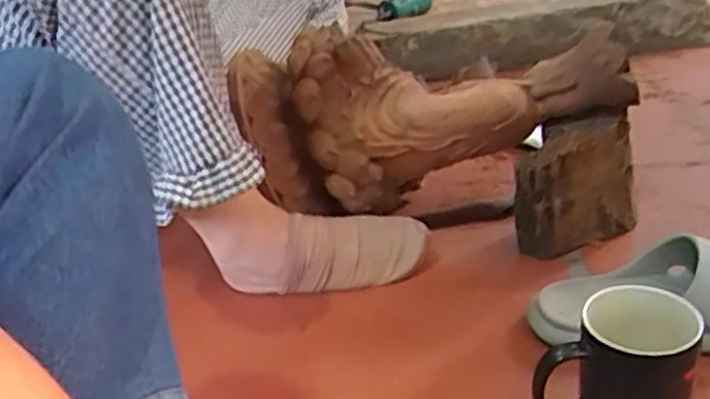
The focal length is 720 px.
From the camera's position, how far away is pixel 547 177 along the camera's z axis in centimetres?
69.1

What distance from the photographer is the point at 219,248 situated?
0.717m

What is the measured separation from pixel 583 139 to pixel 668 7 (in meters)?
0.638

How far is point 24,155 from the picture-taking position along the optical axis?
32.3cm

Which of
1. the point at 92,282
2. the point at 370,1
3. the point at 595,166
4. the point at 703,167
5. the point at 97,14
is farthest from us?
the point at 370,1

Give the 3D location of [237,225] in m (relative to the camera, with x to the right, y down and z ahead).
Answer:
(-0.115, 0.025, 0.700)

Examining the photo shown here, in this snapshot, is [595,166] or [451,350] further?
[595,166]

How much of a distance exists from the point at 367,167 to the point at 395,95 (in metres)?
0.077

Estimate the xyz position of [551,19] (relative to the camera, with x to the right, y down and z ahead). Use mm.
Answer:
(319, -293, 1167)

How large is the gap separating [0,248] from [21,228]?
1.2 cm

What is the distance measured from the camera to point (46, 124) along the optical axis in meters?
0.340

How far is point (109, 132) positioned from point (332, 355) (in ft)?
1.180

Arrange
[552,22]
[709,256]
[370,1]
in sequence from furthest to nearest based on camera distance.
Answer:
[370,1], [552,22], [709,256]

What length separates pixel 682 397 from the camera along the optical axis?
1.620 feet

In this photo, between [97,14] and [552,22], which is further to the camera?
[552,22]

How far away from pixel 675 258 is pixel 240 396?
0.404m

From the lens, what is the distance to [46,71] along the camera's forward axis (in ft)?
1.145

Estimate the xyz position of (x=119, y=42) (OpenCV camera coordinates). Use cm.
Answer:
(-17.4, -11.7, 53.2)

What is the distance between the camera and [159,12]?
0.536 metres

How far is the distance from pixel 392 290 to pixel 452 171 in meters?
0.239

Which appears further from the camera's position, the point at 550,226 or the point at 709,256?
the point at 550,226

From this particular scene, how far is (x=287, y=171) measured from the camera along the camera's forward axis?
0.744 m

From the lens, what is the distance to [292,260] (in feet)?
2.342
